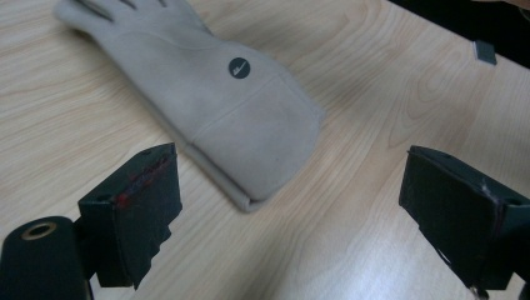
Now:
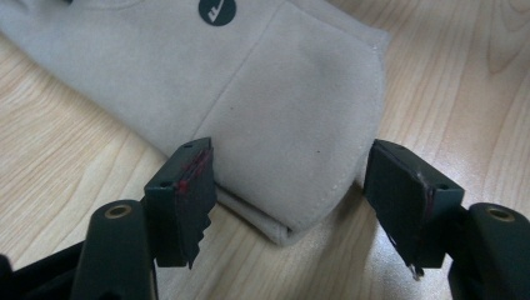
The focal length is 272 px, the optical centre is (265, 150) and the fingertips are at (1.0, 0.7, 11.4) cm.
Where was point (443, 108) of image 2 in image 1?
[358, 159]
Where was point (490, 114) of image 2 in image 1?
[383, 168]
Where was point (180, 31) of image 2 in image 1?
[215, 74]
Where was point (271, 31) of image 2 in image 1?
[266, 89]
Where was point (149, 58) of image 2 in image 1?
[192, 83]
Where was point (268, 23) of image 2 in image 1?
[265, 84]
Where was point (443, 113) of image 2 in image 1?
[357, 162]
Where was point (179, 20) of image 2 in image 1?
[216, 68]
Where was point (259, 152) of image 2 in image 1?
[243, 149]
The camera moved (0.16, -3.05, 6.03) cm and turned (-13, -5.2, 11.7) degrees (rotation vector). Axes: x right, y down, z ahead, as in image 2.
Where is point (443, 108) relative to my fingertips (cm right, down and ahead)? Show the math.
Match in image 1: (358, 159)
Lens distortion: small
With the camera's turn undone = (358, 159) rotated by (13, 5.2, -11.7) degrees = (383, 73)
Disparity in x = 383 − 443 = -60 px
Pixels from centre = 383 − 265 = 118 px
Depth = (focal length × move right − pixels from centre × move ahead) ÷ disparity = (272 × 0.16 − 118 × 6.03) ÷ (-60) = (43.52 − 711.54) ÷ (-60) = -668.02 ÷ (-60) = 11.1 cm
Right of the camera = (x − centre x) × depth ÷ focal length = (443 − 265) × 11.1 ÷ 272 = 7.3 cm
Down from the camera = (y − centre y) × depth ÷ focal length = (108 − 150) × 11.1 ÷ 272 = -1.7 cm
Offset = (right, down, depth) − fingertips = (7.3, -1.7, 11.1) − (1.0, 0.7, 11.4) = (6.3, -2.4, -0.3) cm
Would the fingertips close on that exact spot? no
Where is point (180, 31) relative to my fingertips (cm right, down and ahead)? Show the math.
Match in image 1: (215, 74)
Lens distortion: small
With the camera's turn undone = (215, 74) rotated by (13, 5.2, -11.7) degrees = (215, 15)
Disparity in x = 215 − 180 = 35 px
Pixels from centre = 215 − 265 = -50 px
Depth = (focal length × move right − pixels from centre × move ahead) ÷ disparity = (272 × 0.16 − (-50) × 6.03) ÷ 35 = (43.52 − (-301.5)) ÷ 35 = 345.02 ÷ 35 = 9.9 cm
Right of the camera = (x − centre x) × depth ÷ focal length = (180 − 265) × 9.9 ÷ 272 = -3.1 cm
Down from the camera = (y − centre y) × depth ÷ focal length = (31 − 150) × 9.9 ÷ 272 = -4.3 cm
Offset = (right, down, depth) − fingertips = (-3.1, -4.3, 9.9) − (1.0, 0.7, 11.4) = (-4.1, -5.0, -1.5) cm
Would the fingertips close on that exact spot? no
